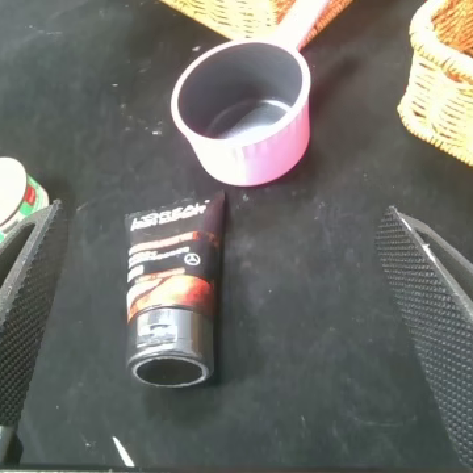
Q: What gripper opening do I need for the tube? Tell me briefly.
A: roughly 5.0 centimetres
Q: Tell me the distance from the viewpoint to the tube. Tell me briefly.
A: 28.0 centimetres from the camera.
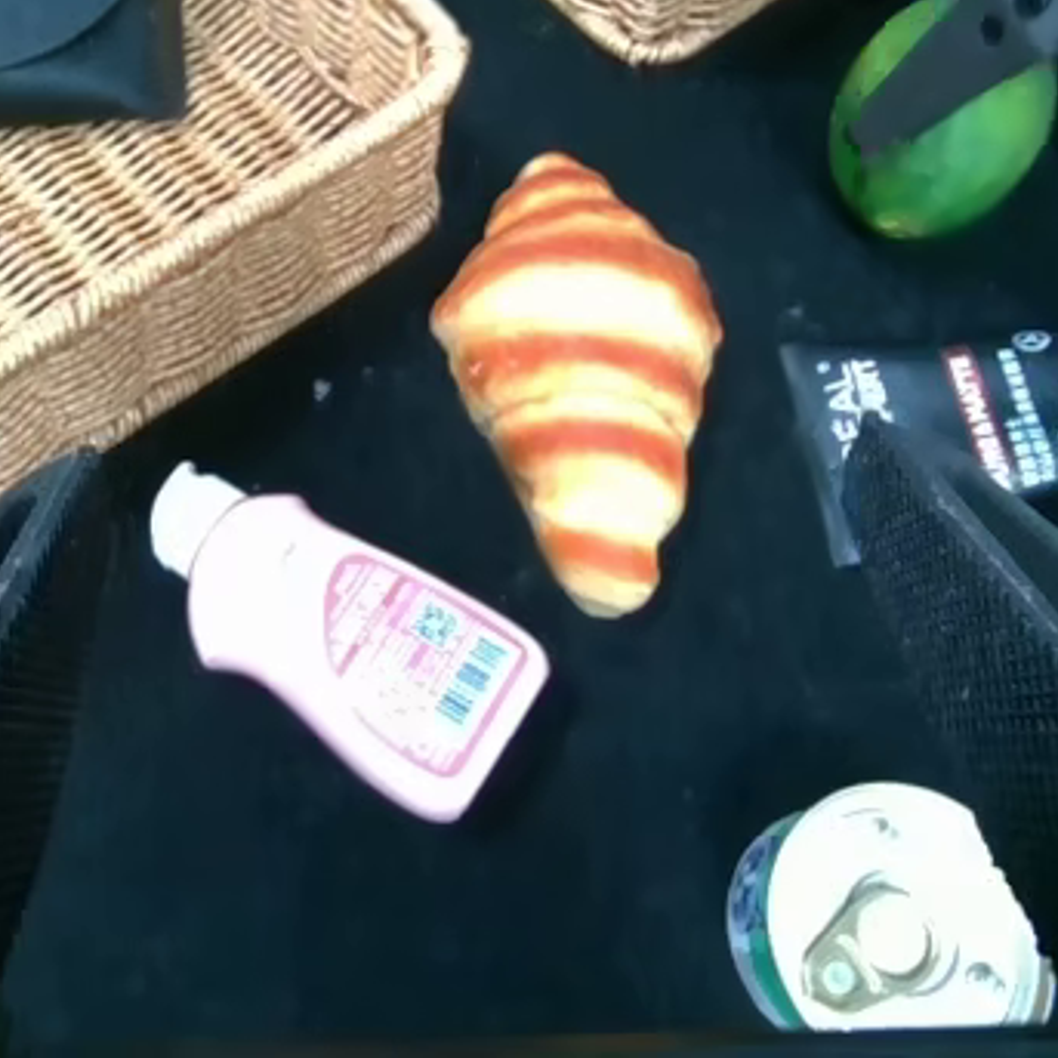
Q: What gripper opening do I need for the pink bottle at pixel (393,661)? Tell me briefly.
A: roughly 4.5 centimetres
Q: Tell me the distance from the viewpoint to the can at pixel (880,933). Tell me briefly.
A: 22.8 centimetres from the camera.
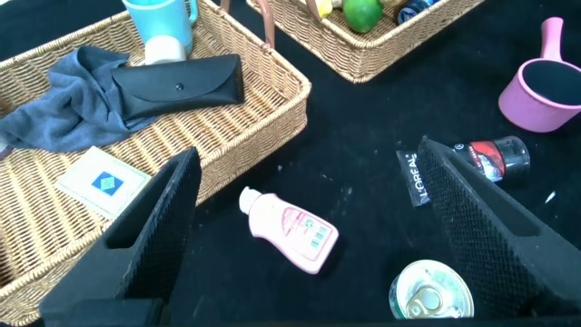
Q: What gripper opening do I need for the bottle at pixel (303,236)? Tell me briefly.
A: roughly 4.5 centimetres
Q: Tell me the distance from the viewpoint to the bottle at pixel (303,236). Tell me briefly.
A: 29.6 centimetres from the camera.
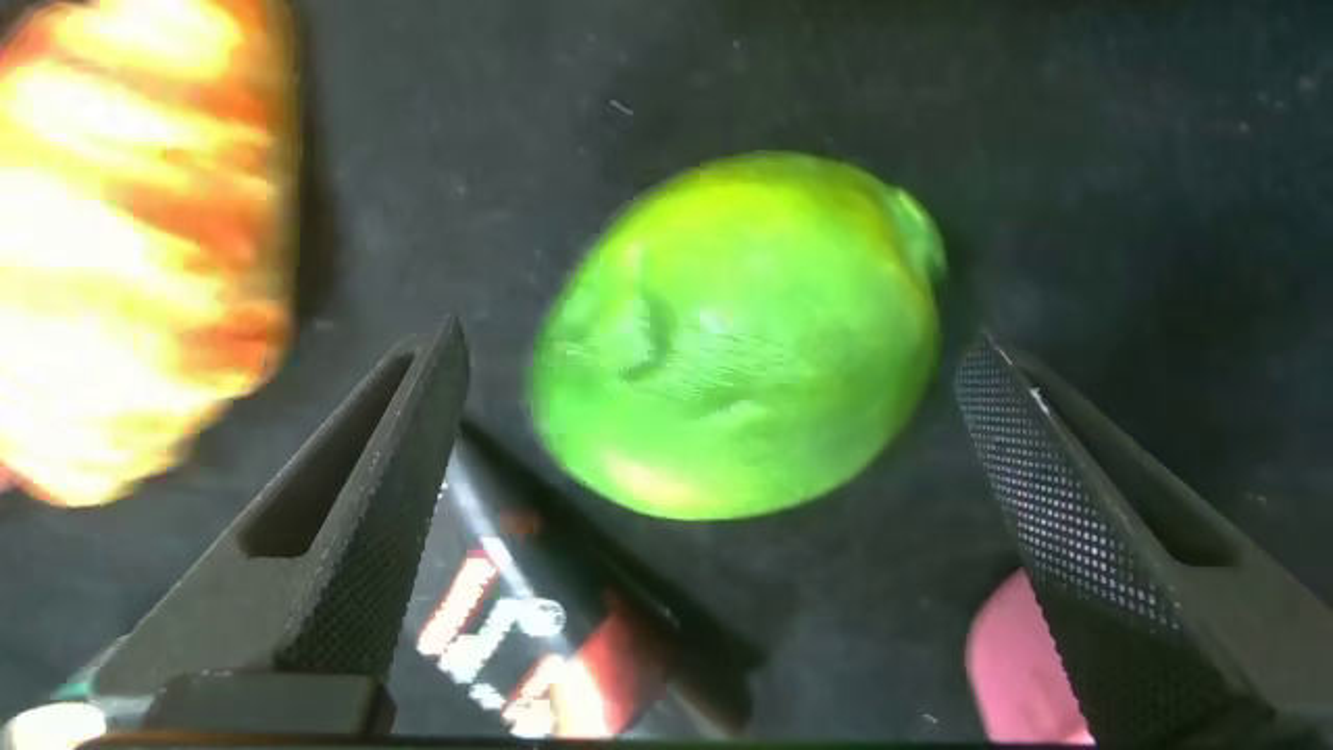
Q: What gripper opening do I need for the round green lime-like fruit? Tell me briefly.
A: roughly 6.0 centimetres
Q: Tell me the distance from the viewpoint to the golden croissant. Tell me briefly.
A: 13.5 centimetres from the camera.
